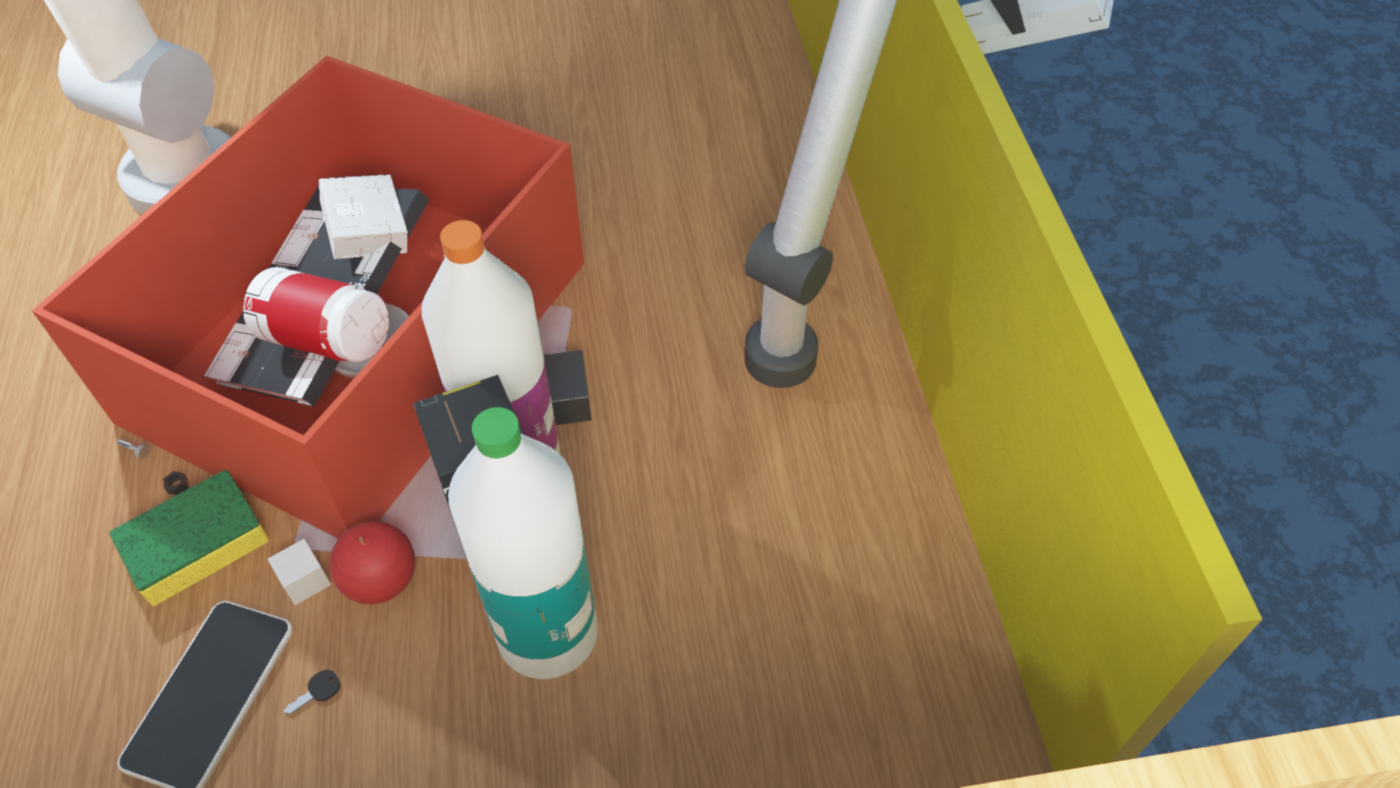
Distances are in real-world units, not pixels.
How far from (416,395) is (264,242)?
0.319 m

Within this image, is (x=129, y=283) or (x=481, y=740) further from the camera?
(x=129, y=283)

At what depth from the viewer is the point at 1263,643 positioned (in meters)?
1.919

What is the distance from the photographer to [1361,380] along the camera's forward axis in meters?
2.253

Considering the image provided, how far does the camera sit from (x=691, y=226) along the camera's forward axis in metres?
1.279

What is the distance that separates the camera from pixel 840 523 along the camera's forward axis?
1050 mm

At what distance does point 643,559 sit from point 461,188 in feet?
1.575

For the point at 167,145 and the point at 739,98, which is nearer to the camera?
the point at 167,145

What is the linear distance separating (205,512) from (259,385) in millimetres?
132

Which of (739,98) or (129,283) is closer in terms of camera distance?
(129,283)

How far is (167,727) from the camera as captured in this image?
3.039 ft

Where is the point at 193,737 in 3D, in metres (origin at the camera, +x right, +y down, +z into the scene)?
(-0.412, 0.280, 0.921)

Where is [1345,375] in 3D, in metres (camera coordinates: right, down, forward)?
(1.289, -0.037, 2.260)

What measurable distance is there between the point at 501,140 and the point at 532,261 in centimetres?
12.9

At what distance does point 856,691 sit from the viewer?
95.3cm

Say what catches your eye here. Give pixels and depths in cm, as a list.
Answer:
- bolt (138,449): 108.3 cm
- jar (316,315): 100.1 cm

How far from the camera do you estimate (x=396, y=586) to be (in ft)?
3.178

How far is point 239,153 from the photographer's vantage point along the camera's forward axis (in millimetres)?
1123
